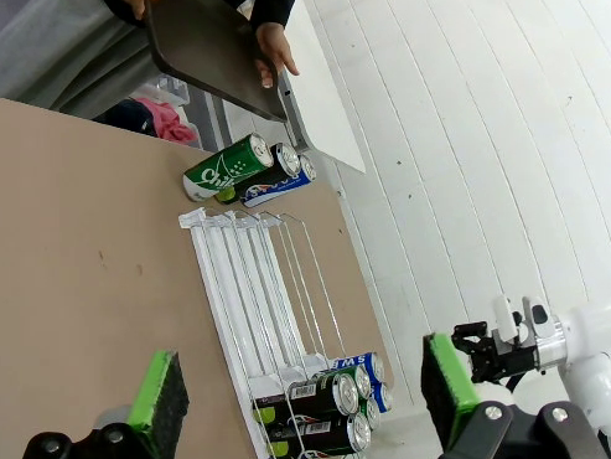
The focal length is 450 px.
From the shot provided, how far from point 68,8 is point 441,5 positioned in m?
1.983

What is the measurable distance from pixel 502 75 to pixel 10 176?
213.0 cm

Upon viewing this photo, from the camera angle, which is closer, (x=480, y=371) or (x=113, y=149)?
(x=113, y=149)

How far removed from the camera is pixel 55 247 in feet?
1.313

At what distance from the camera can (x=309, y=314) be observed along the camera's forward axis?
0.850 metres

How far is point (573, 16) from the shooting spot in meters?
1.812

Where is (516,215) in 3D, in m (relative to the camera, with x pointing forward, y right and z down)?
(1.915, 0.966, -0.060)

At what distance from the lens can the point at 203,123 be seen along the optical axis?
96.86 inches

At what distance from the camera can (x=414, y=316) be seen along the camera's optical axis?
208.3 centimetres

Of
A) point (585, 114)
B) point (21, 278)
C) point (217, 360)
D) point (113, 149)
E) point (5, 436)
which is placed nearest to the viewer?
point (5, 436)

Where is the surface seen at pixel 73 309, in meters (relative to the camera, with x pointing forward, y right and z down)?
(0.399, -0.227, 0.080)

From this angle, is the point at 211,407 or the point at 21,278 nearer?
the point at 21,278

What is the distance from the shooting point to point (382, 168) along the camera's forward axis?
216.5cm

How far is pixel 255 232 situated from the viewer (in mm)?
758

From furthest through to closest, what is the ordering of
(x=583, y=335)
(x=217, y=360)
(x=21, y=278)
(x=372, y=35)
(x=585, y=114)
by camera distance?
(x=372, y=35), (x=585, y=114), (x=583, y=335), (x=217, y=360), (x=21, y=278)

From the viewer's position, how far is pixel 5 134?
1.224 ft

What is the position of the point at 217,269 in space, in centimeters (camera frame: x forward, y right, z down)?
(62.7, -12.4, 5.7)

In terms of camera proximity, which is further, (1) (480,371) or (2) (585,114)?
(2) (585,114)

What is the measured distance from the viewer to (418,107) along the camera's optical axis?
6.914ft

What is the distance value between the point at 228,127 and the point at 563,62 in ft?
6.207

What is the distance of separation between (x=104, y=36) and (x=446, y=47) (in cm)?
181.4

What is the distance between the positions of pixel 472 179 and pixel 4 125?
1958mm

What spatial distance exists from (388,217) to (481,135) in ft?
1.962
